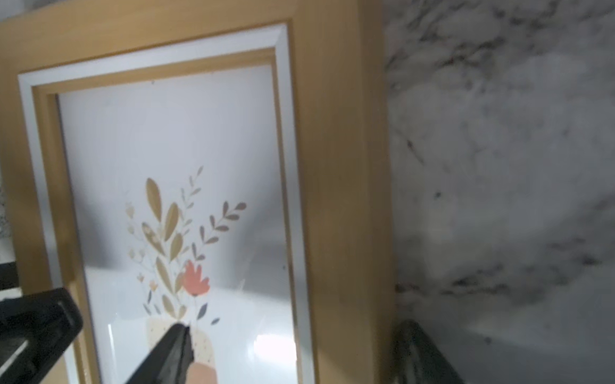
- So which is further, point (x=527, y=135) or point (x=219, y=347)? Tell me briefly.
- Out of point (x=527, y=135) and point (x=219, y=347), the one further from the camera is point (x=219, y=347).
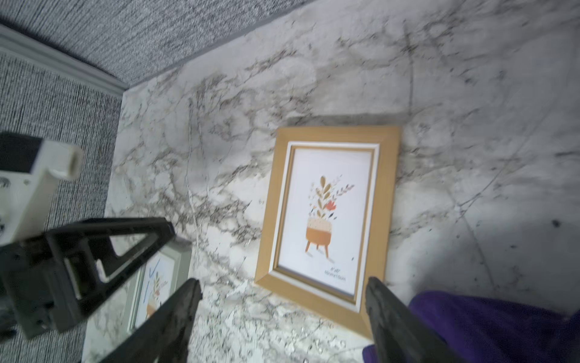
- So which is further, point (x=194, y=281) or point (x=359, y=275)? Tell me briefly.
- Out of point (x=194, y=281) and point (x=359, y=275), the one further from the camera is point (x=359, y=275).
